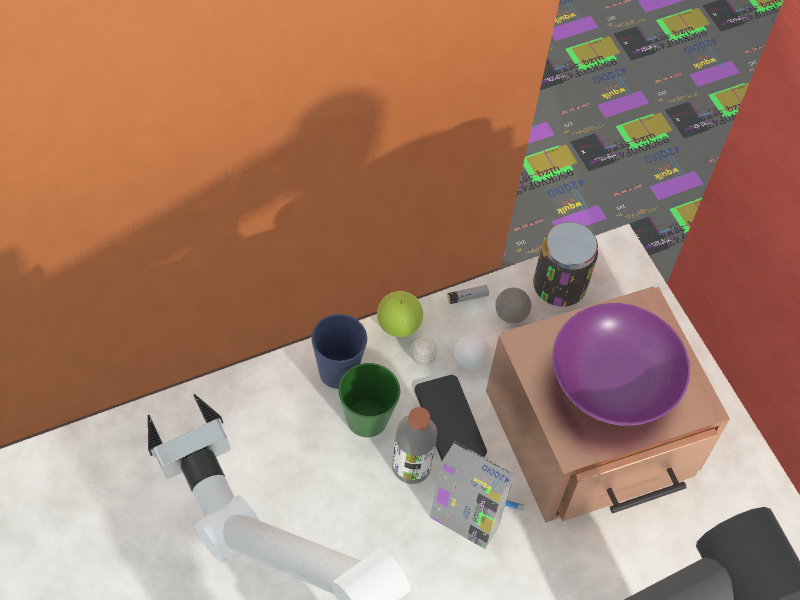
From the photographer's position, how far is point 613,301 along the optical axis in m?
2.103

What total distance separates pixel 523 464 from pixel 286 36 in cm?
73.2

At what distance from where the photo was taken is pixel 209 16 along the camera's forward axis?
6.720 ft

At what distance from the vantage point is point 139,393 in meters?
2.861

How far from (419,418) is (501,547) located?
0.795 ft

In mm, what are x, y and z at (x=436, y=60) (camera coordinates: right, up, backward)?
(60, 395, -2368)

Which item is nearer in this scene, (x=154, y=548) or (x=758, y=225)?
(x=154, y=548)

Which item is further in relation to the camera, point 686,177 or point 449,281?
point 686,177

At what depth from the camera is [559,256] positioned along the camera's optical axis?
2196mm

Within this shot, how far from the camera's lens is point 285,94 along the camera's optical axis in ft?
7.450

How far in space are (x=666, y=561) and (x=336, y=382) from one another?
0.553m

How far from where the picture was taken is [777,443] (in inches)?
98.19

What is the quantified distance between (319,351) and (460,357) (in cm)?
21.6

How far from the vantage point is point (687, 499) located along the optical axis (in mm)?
2134

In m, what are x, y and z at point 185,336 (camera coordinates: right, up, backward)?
(-0.412, -0.070, -2.754)

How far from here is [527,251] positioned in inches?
122.20

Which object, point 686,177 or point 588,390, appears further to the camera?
point 686,177
